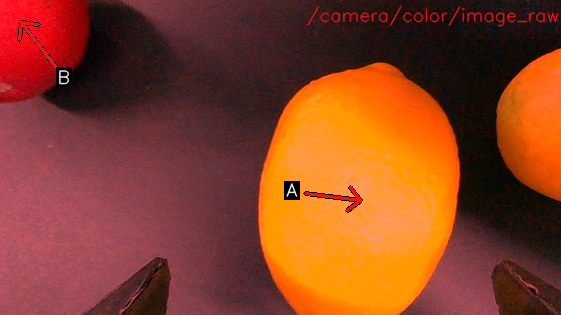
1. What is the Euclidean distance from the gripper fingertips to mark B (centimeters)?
13.6 centimetres
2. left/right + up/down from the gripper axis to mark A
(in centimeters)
0.9 centimetres right, 1.5 centimetres up
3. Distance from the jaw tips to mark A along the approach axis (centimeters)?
1.1 centimetres
